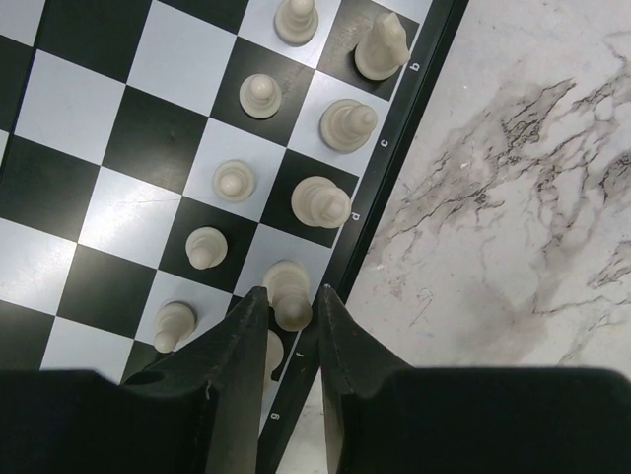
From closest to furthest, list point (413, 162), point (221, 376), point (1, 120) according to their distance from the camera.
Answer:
point (221, 376) < point (1, 120) < point (413, 162)

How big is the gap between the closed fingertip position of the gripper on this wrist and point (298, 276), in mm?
22

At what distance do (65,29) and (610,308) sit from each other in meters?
0.275

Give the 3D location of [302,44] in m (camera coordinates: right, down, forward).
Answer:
(-0.005, -0.072, 0.161)

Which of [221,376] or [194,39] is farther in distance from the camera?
[194,39]

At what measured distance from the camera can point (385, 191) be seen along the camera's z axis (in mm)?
176

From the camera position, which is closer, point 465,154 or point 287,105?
point 287,105

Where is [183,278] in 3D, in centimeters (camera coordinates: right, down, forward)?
(-5.3, 1.7, 17.2)

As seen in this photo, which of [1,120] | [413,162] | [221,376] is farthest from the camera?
[413,162]

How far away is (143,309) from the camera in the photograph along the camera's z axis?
172 mm

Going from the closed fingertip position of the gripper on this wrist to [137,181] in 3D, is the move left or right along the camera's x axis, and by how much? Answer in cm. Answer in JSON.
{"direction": "left", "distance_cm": 6.0}

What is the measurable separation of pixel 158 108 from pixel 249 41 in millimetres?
42

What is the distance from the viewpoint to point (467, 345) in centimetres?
21.3

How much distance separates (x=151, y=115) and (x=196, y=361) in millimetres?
110

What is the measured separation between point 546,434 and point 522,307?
20.2cm

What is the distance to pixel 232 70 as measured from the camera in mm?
160

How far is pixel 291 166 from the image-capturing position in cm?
16.9

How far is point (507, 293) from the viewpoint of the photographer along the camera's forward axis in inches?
8.28

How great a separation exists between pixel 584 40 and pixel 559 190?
0.067m

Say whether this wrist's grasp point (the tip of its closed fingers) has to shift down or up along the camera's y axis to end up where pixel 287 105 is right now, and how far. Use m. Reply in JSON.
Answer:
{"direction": "up", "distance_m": 0.071}

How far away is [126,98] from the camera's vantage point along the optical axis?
15.7 cm

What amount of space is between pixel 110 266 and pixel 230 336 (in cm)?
9.3

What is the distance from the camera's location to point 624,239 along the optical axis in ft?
0.699

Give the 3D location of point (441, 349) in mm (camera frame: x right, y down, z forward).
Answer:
(62, 56, 211)

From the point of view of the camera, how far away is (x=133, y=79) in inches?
6.14

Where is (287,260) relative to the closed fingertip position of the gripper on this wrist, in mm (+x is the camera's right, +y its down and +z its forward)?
(-4, -11, 27)

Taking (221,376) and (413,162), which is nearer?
(221,376)
